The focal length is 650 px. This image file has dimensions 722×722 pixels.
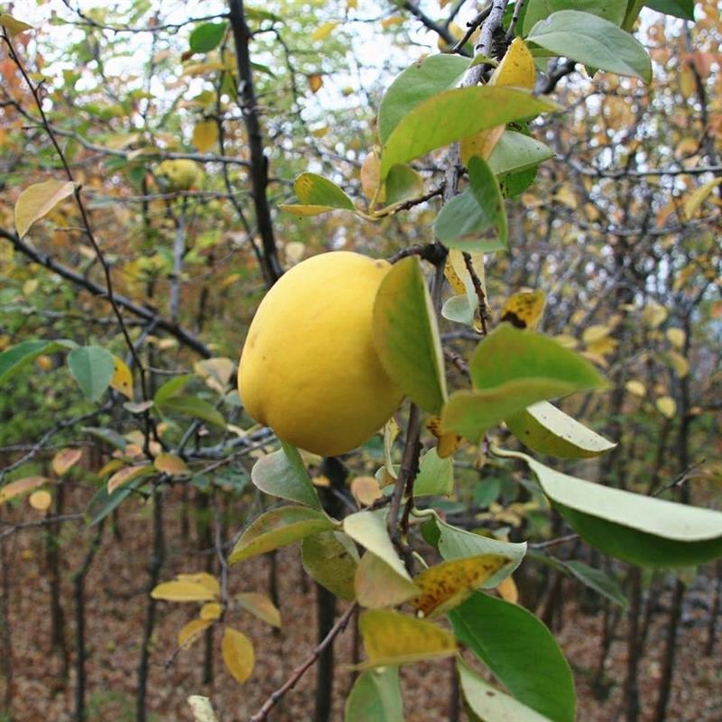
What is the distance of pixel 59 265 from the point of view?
64.8 inches

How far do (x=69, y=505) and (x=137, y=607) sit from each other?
1226mm

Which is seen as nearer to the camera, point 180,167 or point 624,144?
point 180,167

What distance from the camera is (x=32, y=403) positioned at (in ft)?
14.2

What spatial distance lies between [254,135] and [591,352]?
4.74 ft

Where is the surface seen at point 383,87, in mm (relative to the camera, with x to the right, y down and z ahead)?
(97, -1203, 2855)

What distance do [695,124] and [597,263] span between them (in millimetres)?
820

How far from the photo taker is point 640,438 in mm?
4457

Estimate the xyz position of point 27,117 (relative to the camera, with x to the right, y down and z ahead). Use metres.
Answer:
(-0.68, -0.50, 1.33)

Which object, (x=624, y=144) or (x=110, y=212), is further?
(x=110, y=212)

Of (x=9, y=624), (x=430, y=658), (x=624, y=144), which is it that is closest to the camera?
(x=430, y=658)

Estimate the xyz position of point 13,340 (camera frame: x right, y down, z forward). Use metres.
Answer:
(-1.71, -0.10, 3.20)

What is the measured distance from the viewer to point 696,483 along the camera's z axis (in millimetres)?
4098

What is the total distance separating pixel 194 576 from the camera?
1427mm

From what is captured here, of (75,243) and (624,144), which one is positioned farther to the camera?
(75,243)

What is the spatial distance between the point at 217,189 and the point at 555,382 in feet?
10.7

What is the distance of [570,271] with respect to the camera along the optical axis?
284 centimetres

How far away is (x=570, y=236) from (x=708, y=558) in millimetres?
2367

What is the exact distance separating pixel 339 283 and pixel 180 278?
2.25 m

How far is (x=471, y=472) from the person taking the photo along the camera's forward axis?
3637 mm

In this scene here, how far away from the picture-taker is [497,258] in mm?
3615

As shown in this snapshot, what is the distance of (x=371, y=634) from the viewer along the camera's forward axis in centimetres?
30

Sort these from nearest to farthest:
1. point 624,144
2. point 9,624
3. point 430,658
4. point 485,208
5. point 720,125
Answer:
point 430,658 → point 485,208 → point 720,125 → point 624,144 → point 9,624
